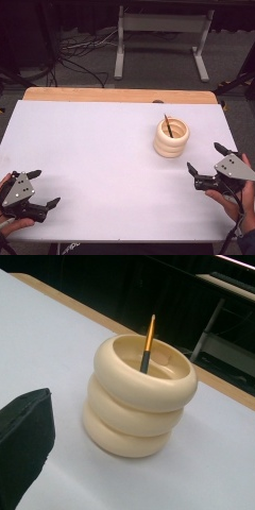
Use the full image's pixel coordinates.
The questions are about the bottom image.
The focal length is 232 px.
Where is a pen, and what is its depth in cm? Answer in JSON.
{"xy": [147, 345], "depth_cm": 24.3}
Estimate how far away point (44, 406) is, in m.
0.080
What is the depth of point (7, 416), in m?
0.068
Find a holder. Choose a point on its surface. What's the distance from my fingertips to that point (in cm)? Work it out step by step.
Where the fingertips would meet: at (156, 396), depth ~ 11.2 cm
Holder: at (139, 400), depth ~ 19.3 cm
Forward = object depth - fingertip depth = 19.3 - 11.2 = 8.1 cm
Right of the fingertips ~ -0.7 cm
Down from the fingertips ~ 0.9 cm
Total distance = sqrt(forward**2 + right**2 + down**2) = sqrt(8.1**2 + (-0.7)**2 + 0.9**2) = 8.2 cm
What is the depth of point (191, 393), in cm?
21.0
